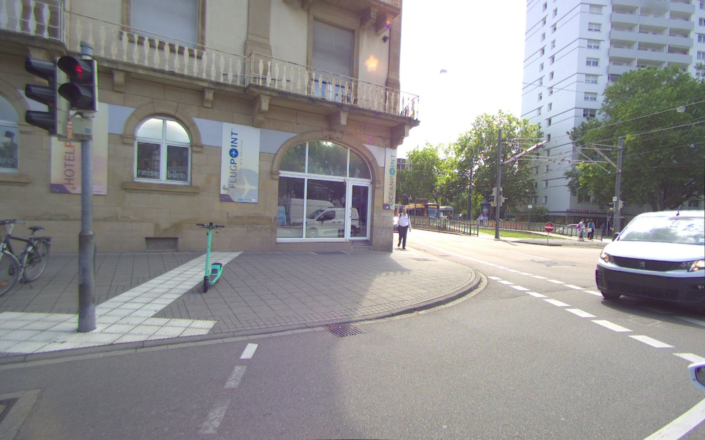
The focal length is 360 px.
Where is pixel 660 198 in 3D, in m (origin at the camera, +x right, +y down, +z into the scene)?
(47.39, -3.53, 56.21)

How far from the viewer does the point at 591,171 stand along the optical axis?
4655 centimetres

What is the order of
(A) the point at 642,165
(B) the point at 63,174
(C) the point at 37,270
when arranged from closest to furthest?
(C) the point at 37,270, (B) the point at 63,174, (A) the point at 642,165

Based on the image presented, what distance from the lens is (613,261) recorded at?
23.0 feet

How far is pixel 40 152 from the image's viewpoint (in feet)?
27.7

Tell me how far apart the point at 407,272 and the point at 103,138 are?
823 centimetres

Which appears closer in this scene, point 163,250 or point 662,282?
point 662,282

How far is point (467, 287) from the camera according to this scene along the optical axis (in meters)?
7.83

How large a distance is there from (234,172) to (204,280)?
517 centimetres

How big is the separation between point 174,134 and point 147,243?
298 cm

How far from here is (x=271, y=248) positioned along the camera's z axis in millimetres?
11399

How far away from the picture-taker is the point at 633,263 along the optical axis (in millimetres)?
6687

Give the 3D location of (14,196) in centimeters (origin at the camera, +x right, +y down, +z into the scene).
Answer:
(-780, -58, 828)

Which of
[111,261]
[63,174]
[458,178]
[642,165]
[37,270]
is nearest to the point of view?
[37,270]

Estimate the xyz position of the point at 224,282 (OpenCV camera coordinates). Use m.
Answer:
(-2.49, 1.09, 6.89)

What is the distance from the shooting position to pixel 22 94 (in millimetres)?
3873

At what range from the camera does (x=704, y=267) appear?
6.07 meters

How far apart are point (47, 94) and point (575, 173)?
62.3 meters

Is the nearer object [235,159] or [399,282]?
[399,282]

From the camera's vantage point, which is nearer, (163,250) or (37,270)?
(37,270)

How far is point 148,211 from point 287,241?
3991 millimetres

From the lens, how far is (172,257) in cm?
885

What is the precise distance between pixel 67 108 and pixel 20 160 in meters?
6.09
